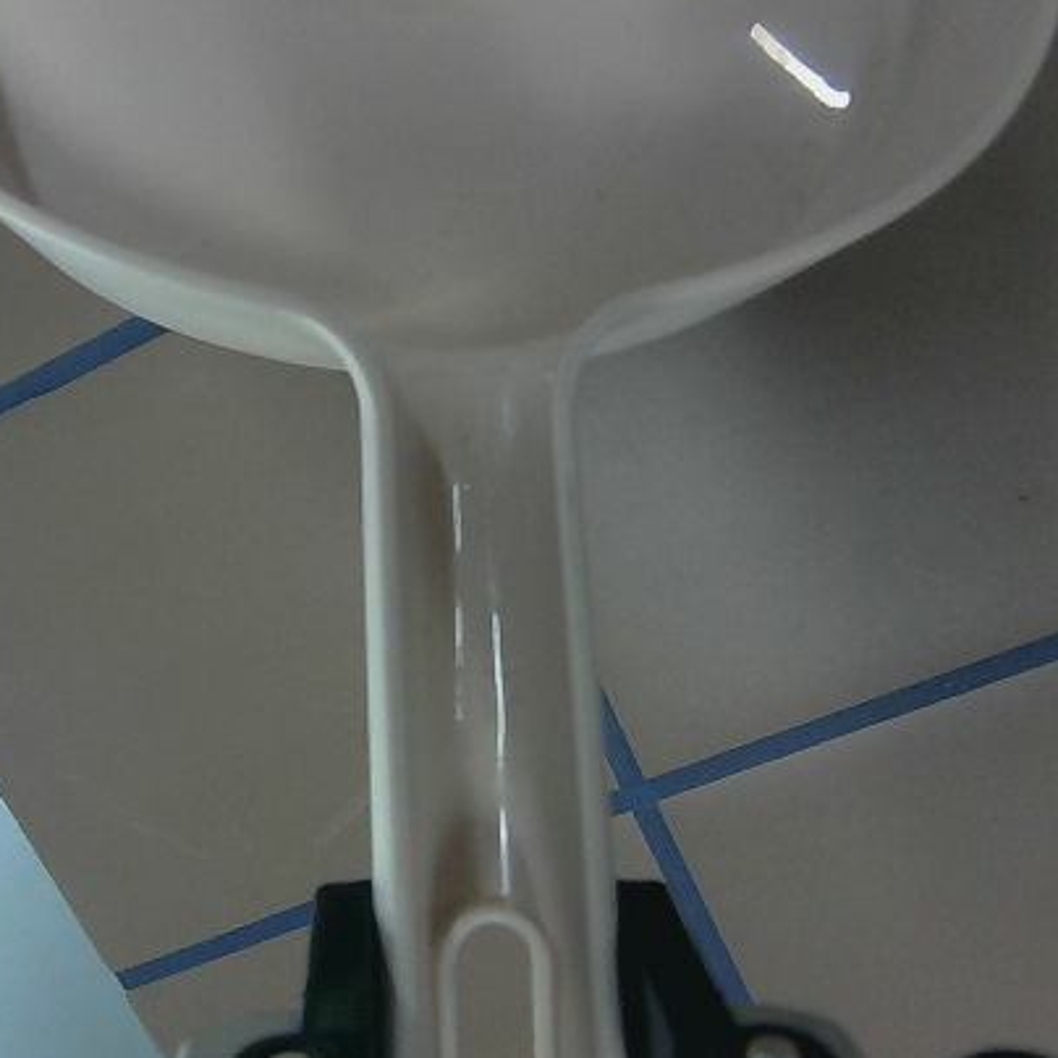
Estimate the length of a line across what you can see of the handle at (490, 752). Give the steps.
Real size ≈ 2.8 cm
Endpoints: (371, 760), (601, 745)
Size in the image = √((601 − 371)² + (760 − 745)²) = 230 px
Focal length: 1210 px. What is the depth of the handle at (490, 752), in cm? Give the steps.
Distance = focal length × real size ÷ size in the image = 1210 × 2.8 ÷ 230 = 14.7 cm
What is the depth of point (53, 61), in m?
0.23
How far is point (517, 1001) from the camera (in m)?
0.15
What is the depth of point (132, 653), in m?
0.47
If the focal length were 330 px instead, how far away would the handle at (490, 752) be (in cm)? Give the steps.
Distance = focal length × real size ÷ size in the image = 330 × 2.8 ÷ 230 = 4.0 cm
